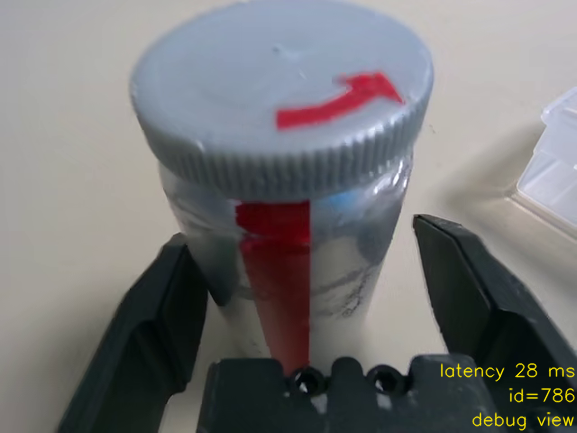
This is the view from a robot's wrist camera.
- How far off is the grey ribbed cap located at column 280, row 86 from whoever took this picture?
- Approx. 5.4 centimeters
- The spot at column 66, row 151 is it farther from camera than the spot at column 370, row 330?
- Yes
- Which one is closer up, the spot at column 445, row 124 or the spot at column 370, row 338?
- The spot at column 370, row 338
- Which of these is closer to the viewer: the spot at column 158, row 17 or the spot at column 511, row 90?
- The spot at column 511, row 90
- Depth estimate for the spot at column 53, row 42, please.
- Approx. 30.1 centimeters
